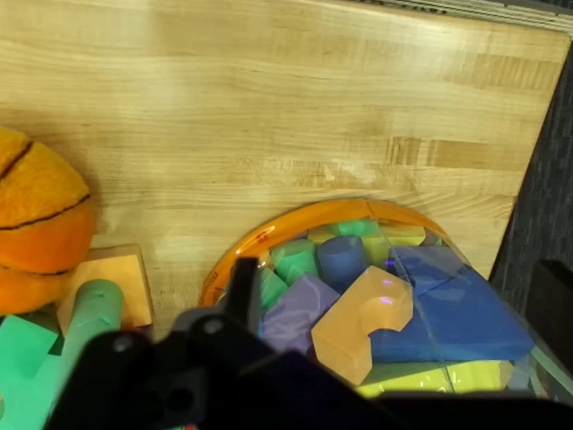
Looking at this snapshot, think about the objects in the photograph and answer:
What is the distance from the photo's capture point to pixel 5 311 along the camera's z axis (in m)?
0.343

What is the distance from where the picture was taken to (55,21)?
0.361 metres

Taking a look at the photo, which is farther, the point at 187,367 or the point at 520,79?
the point at 520,79

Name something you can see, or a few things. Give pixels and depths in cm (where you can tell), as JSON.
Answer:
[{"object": "clear bag", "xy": [263, 237]}, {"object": "purple block", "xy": [299, 313], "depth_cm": 36.4}, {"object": "tan curved block", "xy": [357, 317], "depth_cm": 35.7}]

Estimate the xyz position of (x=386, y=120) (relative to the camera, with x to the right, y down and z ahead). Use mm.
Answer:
(89, -84, 440)

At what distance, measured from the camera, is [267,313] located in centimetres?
37.6

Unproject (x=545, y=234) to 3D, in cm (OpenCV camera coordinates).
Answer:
(106.1, 8.0, 198.3)

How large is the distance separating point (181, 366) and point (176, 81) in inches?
12.69

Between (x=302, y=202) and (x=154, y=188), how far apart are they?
0.132 meters

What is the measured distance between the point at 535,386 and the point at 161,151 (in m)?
0.370

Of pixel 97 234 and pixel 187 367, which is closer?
pixel 187 367

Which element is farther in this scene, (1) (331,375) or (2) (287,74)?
(2) (287,74)

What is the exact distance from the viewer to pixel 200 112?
0.408m

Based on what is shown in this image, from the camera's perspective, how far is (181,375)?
0.109 m

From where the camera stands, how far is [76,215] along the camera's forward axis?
0.356 meters

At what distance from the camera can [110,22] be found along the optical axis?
36.8 centimetres

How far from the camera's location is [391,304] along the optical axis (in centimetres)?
36.8

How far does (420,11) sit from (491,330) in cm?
26.5
